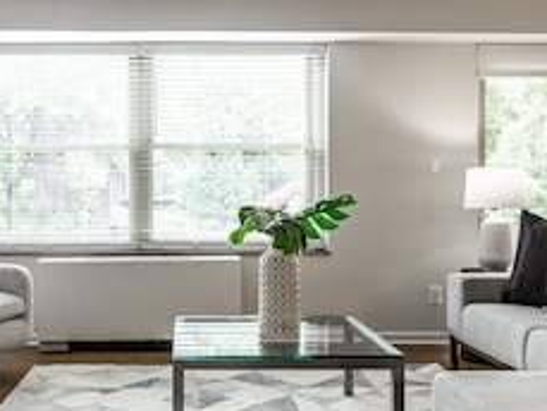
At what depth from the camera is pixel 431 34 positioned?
538cm

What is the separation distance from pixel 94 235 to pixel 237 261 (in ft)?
3.40

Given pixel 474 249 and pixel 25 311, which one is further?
pixel 474 249

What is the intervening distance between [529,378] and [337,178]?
311 cm

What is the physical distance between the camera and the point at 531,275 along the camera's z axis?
4.42m

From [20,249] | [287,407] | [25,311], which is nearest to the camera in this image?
[287,407]

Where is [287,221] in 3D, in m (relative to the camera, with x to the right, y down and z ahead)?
(0.05, 0.07, 3.37)

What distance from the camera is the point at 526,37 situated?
17.8ft

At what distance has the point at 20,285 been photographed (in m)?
4.41

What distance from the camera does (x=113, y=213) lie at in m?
5.40

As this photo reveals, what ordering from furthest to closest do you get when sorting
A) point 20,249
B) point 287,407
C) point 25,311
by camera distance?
1. point 20,249
2. point 25,311
3. point 287,407

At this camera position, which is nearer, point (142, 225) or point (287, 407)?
point (287, 407)

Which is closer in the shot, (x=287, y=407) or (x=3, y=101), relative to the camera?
(x=287, y=407)

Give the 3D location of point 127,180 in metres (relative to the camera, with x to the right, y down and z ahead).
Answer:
(-1.04, -0.17, 5.42)

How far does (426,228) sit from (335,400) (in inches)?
81.9

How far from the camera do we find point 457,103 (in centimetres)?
560

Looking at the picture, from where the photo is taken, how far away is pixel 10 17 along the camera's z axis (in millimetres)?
4961

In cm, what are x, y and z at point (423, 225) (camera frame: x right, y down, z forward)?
(103, 15, 554)

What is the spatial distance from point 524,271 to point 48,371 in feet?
9.04

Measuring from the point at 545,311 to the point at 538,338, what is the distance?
70cm

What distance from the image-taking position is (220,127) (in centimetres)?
551

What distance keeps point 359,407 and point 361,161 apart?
7.34ft

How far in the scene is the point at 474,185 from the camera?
5.12m
